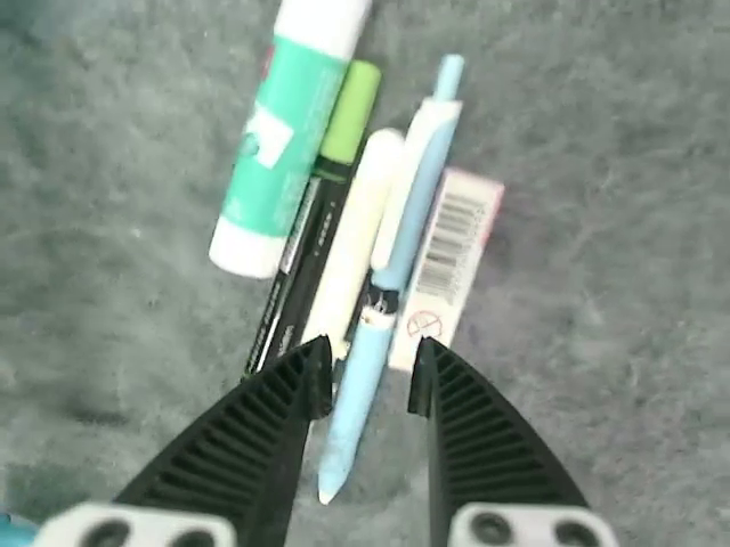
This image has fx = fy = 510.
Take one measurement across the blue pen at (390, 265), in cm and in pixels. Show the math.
Physical size ≈ 14.8 cm
Edge pixels: (320, 501), (454, 55)
Size in pixels = √((454 - 320)² + (501 - 55)²) = 466 px
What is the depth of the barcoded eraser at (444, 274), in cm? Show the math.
Physical size ≈ 1.7 cm
Edge pixels: (415, 265), (471, 284)
Size in pixels = √((471 - 415)² + (284 - 265)²) = 59 px
Distance = focal length × physical size / size in pixels = 510 × 1.7 / 59 = 14.7 cm
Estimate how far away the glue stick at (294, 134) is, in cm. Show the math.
Physical size ≈ 1.9 cm
Edge pixels: (249, 118), (320, 143)
Size in pixels = √((320 - 249)² + (143 - 118)²) = 75 px
Distance = focal length × physical size / size in pixels = 510 × 1.9 / 75 = 12.9 cm
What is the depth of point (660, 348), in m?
0.165
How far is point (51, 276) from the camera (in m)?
0.158
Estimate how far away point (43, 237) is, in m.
0.154
